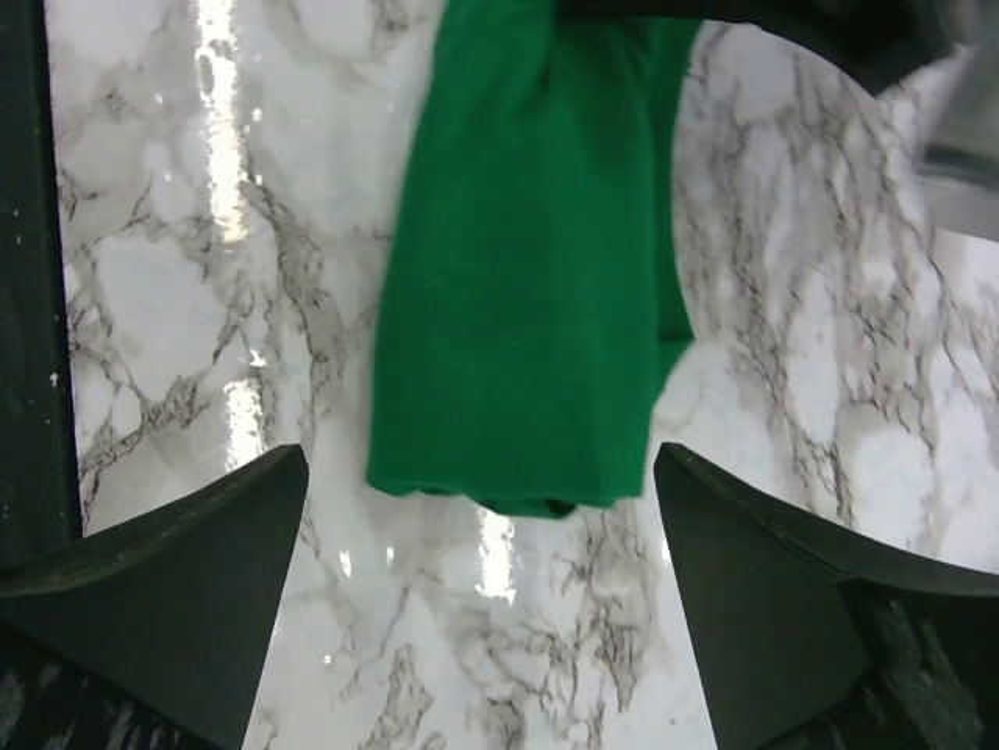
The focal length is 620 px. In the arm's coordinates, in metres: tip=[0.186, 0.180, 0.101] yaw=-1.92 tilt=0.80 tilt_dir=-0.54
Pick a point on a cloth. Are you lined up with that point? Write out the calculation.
Cloth: at (536, 328)
Going straight down, the gripper lands at: (456, 427)
Error right in the image: about 0.025 m
Error up in the image: about 0.031 m
Image right, in the arm's axes = (cos(yaw), sin(yaw)) = (cos(-1.92), sin(-1.92)) = (-0.342, -0.940)
Image up, in the arm's axes = (-sin(yaw), cos(yaw)) = (0.940, -0.342)
Move = error right * image right + error up * image up = 0.025 * (-0.342, -0.940) + 0.031 * (0.940, -0.342) = (0.021, -0.034) m
Target = tip + move = (0.186, 0.180) + (0.021, -0.034) = (0.207, 0.146) m
Length of the move = sqrt(0.021^2 + (-0.034)^2) = 0.040 m
Lined up (within 0.02 m)? 0.040 >= 0.02, so no
